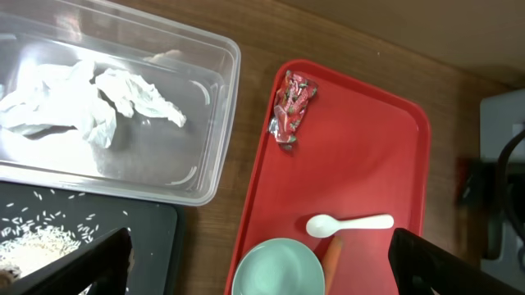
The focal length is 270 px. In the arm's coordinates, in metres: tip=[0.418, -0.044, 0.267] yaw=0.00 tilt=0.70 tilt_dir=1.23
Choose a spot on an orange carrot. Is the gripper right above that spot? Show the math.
Orange carrot: at (330, 259)
Spot straight below the gripper: (205, 210)
Error right in the picture ≈ 0.175 m
Error up in the picture ≈ -0.067 m
Picture right, in the arm's axes = (cos(yaw), sin(yaw)) = (cos(0.00), sin(0.00)) = (1.000, 0.000)
Picture up, in the arm's axes = (-sin(yaw), cos(yaw)) = (0.000, 1.000)
Move = error right × picture right + error up × picture up = 0.175 × (1.000, 0.000) + (-0.067) × (0.000, 1.000) = (0.175, -0.067) m
New position = tip + move = (0.418, -0.044) + (0.175, -0.067) = (0.593, -0.111) m
Distance to move = √(0.175² + (-0.067)²) = 0.187 m
Lined up (within 0.02 m)? 0.187 ≥ 0.02, so no
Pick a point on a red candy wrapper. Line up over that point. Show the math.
Red candy wrapper: at (298, 89)
Spot straight below the gripper: (205, 210)
Error right in the picture ≈ 0.127 m
Error up in the picture ≈ 0.179 m
Picture right, in the arm's axes = (cos(yaw), sin(yaw)) = (cos(0.00), sin(0.00)) = (1.000, 0.000)
Picture up, in the arm's axes = (-sin(yaw), cos(yaw)) = (0.000, 1.000)
Move = error right × picture right + error up × picture up = 0.127 × (1.000, 0.000) + 0.179 × (0.000, 1.000) = (0.127, 0.179) m
New position = tip + move = (0.418, -0.044) + (0.127, 0.179) = (0.545, 0.135) m
Distance to move = √(0.127² + 0.179²) = 0.219 m
Lined up before the move (within 0.02 m)? 0.219 ≥ 0.02, so no
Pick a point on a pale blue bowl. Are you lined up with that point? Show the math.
Pale blue bowl: at (280, 270)
Spot straight below the gripper: (205, 210)
Error right in the picture ≈ 0.100 m
Error up in the picture ≈ -0.078 m
Picture right, in the arm's axes = (cos(yaw), sin(yaw)) = (cos(0.00), sin(0.00)) = (1.000, 0.000)
Picture up, in the arm's axes = (-sin(yaw), cos(yaw)) = (0.000, 1.000)
Move = error right × picture right + error up × picture up = 0.100 × (1.000, 0.000) + (-0.078) × (0.000, 1.000) = (0.100, -0.078) m
New position = tip + move = (0.418, -0.044) + (0.100, -0.078) = (0.518, -0.122) m
Distance to move = √(0.100² + (-0.078)²) = 0.127 m
Lined up (within 0.02 m)? 0.127 ≥ 0.02, so no
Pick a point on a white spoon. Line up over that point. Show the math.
White spoon: at (323, 224)
Spot straight below the gripper: (205, 210)
Error right in the picture ≈ 0.168 m
Error up in the picture ≈ -0.021 m
Picture right, in the arm's axes = (cos(yaw), sin(yaw)) = (cos(0.00), sin(0.00)) = (1.000, 0.000)
Picture up, in the arm's axes = (-sin(yaw), cos(yaw)) = (0.000, 1.000)
Move = error right × picture right + error up × picture up = 0.168 × (1.000, 0.000) + (-0.021) × (0.000, 1.000) = (0.168, -0.021) m
New position = tip + move = (0.418, -0.044) + (0.168, -0.021) = (0.586, -0.065) m
Distance to move = √(0.168² + (-0.021)²) = 0.169 m
Lined up before the move (within 0.02 m)? 0.169 ≥ 0.02, so no
